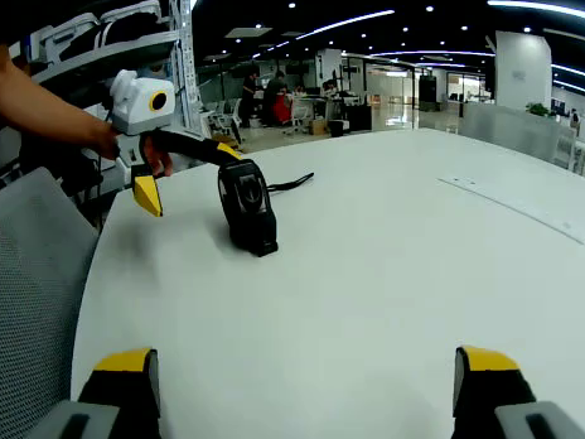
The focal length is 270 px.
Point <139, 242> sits 326 mm from the camera.
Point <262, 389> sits 144 mm from the camera.
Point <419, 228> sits 295 mm from the camera.
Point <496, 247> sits 242 mm from the camera.
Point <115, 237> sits 345 mm from the camera.
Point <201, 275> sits 254 mm from the camera.
